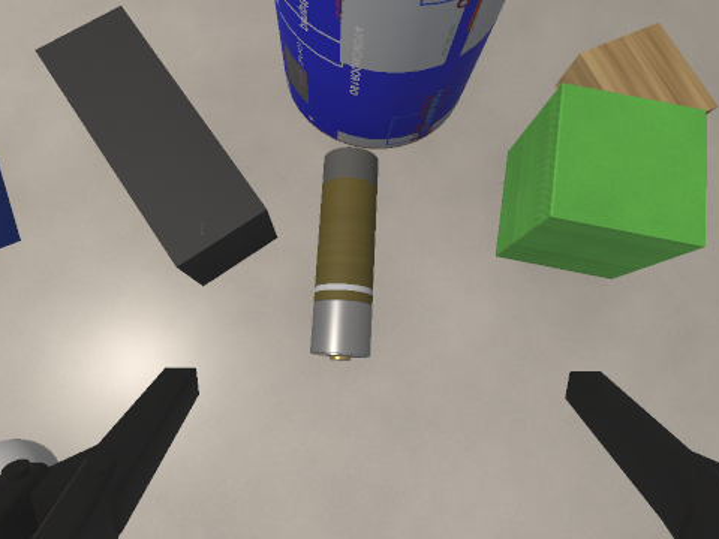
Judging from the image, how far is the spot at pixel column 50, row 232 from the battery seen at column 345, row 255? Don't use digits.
Ten centimetres.
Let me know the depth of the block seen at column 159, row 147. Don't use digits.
Thirteen centimetres.
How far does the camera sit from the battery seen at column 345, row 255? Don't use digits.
Thirteen centimetres.
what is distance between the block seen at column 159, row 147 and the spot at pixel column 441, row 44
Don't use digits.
Eight centimetres.
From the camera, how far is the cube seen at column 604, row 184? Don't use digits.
Twelve centimetres.
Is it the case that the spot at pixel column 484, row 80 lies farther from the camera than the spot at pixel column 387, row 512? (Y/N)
Y.
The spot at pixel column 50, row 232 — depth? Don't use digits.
Fifteen centimetres.
